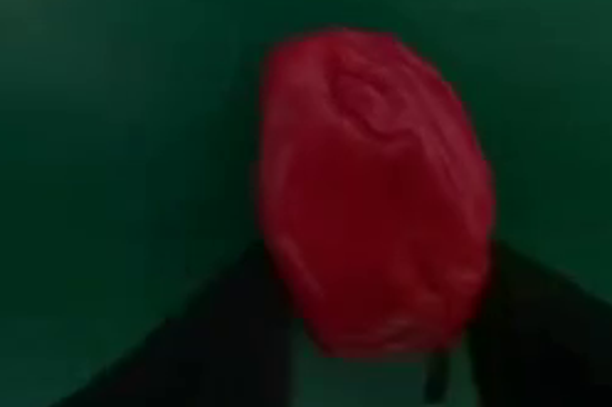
Give me the depth of the small red pepper at <373, 188>. Use inches. A rough figure will do.
The small red pepper at <373, 188> sits about 4 inches away.
Would you mind estimating how wide the small red pepper at <373, 188> is? Use inches. A rough figure will do.
Maybe 1 inch.
